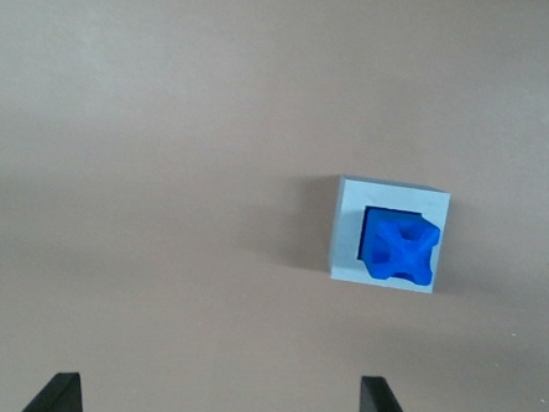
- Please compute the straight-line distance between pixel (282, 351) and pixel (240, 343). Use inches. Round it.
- 2 inches
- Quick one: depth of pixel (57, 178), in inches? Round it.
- 20 inches
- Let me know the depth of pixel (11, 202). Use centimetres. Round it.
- 52 centimetres
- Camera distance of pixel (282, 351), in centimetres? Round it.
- 52 centimetres
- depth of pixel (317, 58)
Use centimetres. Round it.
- 48 centimetres
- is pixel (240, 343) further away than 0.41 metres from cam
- Yes
